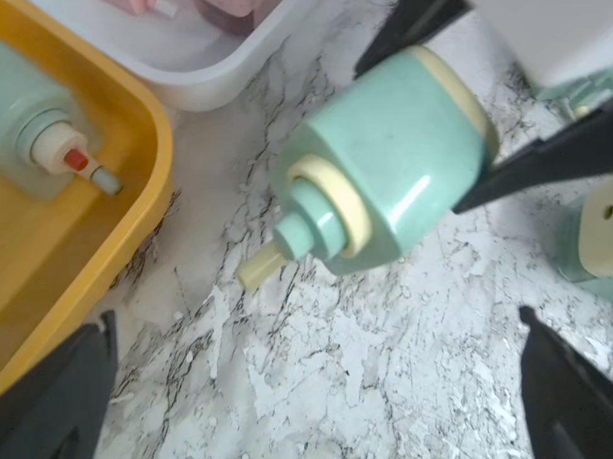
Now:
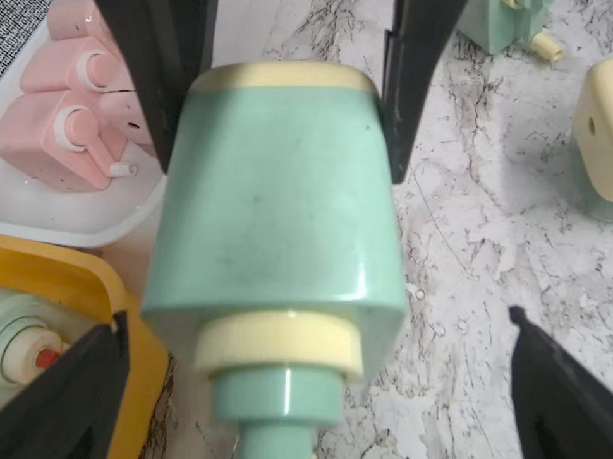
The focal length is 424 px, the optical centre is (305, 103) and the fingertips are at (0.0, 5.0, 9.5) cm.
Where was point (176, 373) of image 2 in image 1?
[169, 218]
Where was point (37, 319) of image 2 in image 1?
[70, 117]
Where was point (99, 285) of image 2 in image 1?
[140, 115]
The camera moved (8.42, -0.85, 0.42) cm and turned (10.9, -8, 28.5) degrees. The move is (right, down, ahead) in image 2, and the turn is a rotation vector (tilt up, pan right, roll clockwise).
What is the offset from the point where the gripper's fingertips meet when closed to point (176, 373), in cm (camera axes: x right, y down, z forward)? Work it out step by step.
In image 1: (169, 218)
Lens distortion: small
Without the rotation = (169, 218) rotated by (-10.9, 8, -28.5) degrees = (316, 344)
Disparity in x = 316 − 176 = 140 px
Pixels from centre = 316 − 305 = 11 px
Depth = (focal length × move right − pixels from centre × move ahead) / disparity = (424 × 8.42 − 11 × 0.42) / 140 = (3570.08 − 4.62) / 140 = 3565.46 / 140 = 25.5 cm
Right of the camera ≈ -7.8 cm
Down from the camera ≈ 15.2 cm
From the fingertips = (right, down, depth) − fingertips = (-7.8, 15.2, 25.5) − (0.0, 5.0, 9.5) = (-7.8, 10.2, 16.0) cm
If I closed now, would that point be between the fingertips? no
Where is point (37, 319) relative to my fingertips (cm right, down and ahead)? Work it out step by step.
In image 1: (70, 117)
Lens distortion: small
Without the rotation = (70, 117) rotated by (-10.9, 8, -28.5) degrees = (184, 289)
Disparity in x = 184 − 37 = 147 px
Pixels from centre = 184 − 305 = -121 px
Depth = (focal length × move right − pixels from centre × move ahead) / disparity = (424 × 8.42 − (-121) × 0.42) / 147 = (3570.08 − (-50.82)) / 147 = 3620.9 / 147 = 24.6 cm
Right of the camera ≈ -15.7 cm
Down from the camera ≈ 11.8 cm
From the fingertips = (right, down, depth) − fingertips = (-15.7, 11.8, 24.6) − (0.0, 5.0, 9.5) = (-15.7, 6.8, 15.1) cm
If I closed now, would that point be between the fingertips? no
